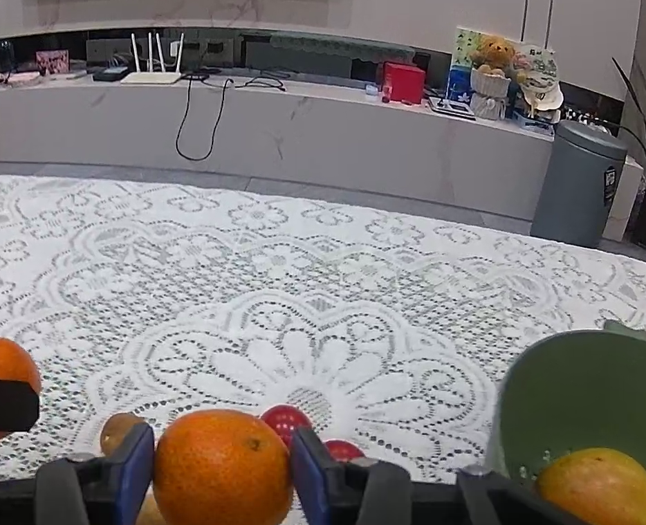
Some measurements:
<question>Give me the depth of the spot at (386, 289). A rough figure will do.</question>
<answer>43 centimetres</answer>
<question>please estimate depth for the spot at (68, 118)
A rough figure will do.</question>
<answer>168 centimetres</answer>
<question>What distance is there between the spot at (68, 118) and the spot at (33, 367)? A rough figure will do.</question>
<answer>180 centimetres</answer>
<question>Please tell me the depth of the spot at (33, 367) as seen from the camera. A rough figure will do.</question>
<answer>17 centimetres</answer>
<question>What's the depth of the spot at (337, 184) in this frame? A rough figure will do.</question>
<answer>177 centimetres</answer>
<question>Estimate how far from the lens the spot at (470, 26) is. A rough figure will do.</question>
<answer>172 centimetres</answer>
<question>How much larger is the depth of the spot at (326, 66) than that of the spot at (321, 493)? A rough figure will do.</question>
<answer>178 centimetres</answer>
